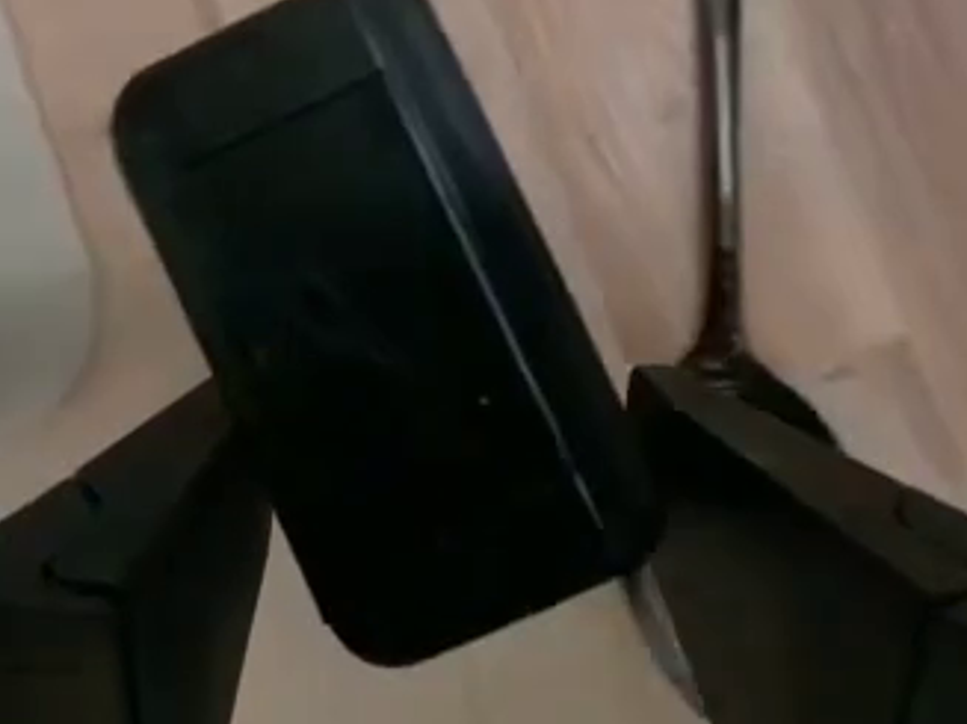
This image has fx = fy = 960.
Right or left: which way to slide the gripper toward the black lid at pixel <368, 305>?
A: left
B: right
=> A: left
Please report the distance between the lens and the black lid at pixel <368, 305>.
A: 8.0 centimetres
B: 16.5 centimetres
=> A: 8.0 centimetres
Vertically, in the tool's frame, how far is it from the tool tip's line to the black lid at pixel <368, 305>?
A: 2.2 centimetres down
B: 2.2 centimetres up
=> B: 2.2 centimetres up
